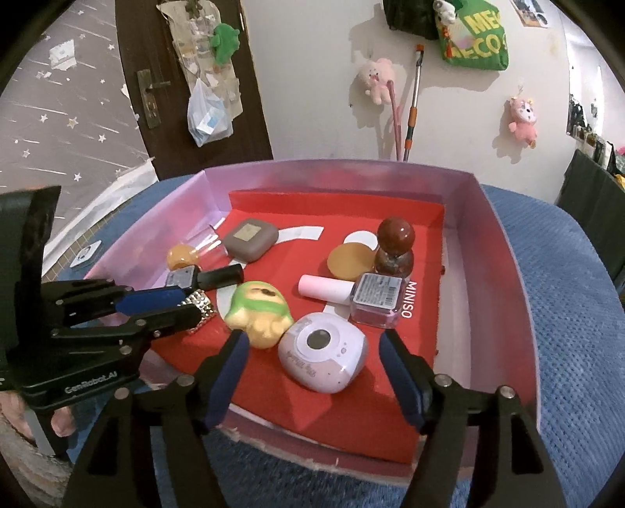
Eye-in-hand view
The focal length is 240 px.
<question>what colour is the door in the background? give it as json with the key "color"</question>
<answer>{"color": "dark brown"}</answer>
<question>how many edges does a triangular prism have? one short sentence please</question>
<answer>a triangular prism has nine edges.</answer>
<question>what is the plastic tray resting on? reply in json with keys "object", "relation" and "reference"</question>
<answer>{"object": "plastic tray", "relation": "on", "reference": "blue textured fabric"}</answer>
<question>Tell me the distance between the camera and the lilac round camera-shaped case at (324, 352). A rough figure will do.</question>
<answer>~12cm.</answer>
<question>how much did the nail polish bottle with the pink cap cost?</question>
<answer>i can't tell what it cost from the photo.</answer>
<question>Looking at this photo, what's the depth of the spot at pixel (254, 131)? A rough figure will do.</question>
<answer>~118cm.</answer>
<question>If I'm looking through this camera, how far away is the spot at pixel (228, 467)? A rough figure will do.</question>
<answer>~10cm.</answer>
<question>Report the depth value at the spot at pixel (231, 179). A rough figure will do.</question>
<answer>~27cm.</answer>
